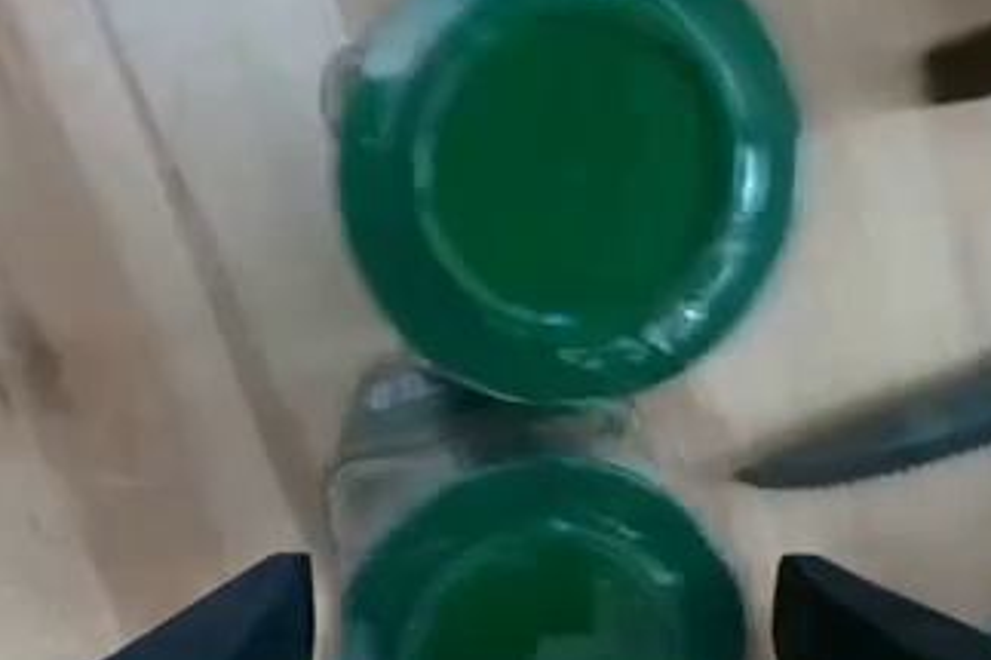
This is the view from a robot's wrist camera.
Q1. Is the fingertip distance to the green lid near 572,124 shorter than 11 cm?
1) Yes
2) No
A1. 1) Yes

